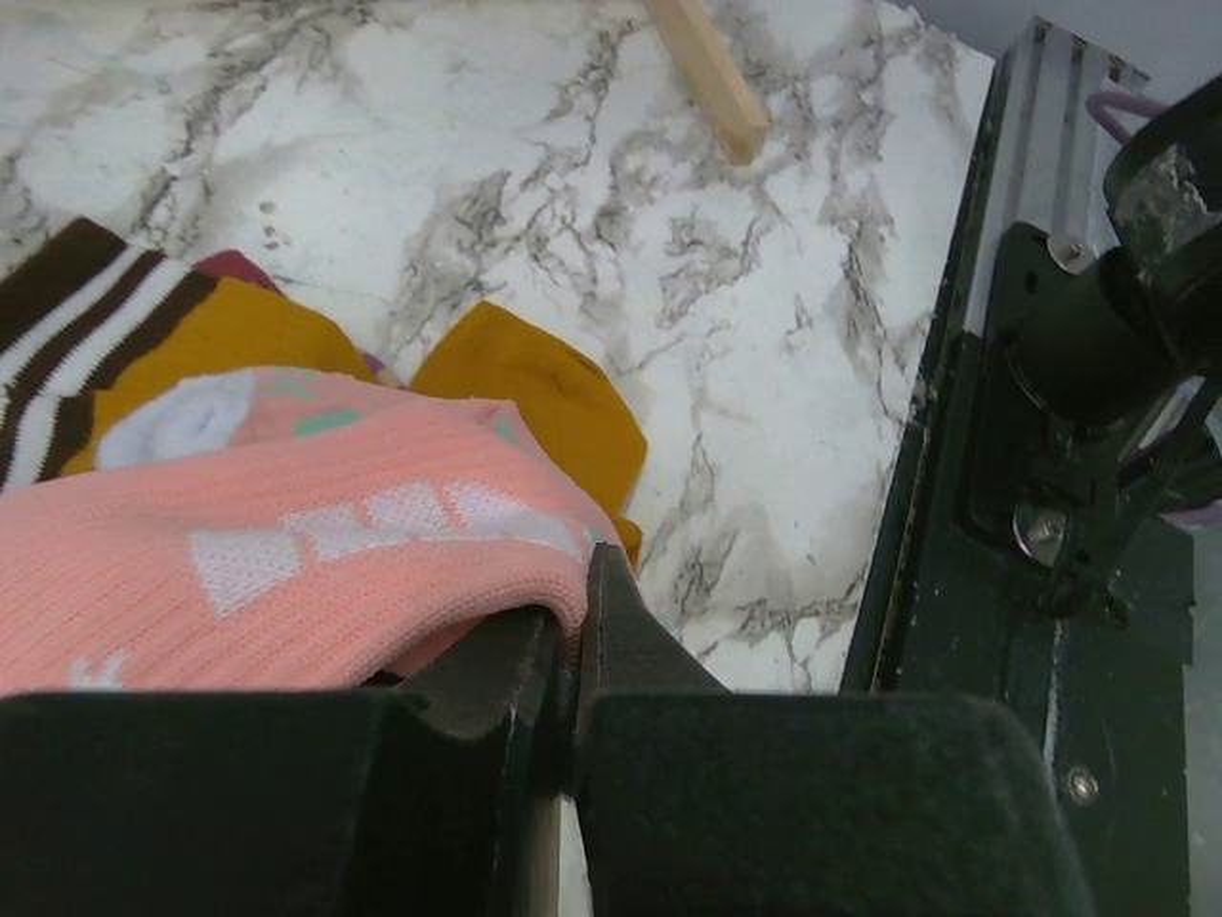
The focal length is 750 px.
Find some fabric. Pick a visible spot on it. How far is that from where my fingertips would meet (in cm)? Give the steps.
Where the fingertips would meet: at (583, 563), depth ≈ 14.9 cm
Fabric: at (493, 354), depth ≈ 26.6 cm
Forward = object depth − fingertip depth = 26.6 − 14.9 = 11.7 cm
Right of the fingertips ≈ -3.7 cm
Down from the fingertips ≈ -5.9 cm
Distance = √(forward² + right² + down²) = √(11.7² + (-3.7)² + (-5.9)²) = 13.6 cm
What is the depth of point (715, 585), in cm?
27.1
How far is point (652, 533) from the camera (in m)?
0.27
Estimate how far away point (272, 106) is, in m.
0.31
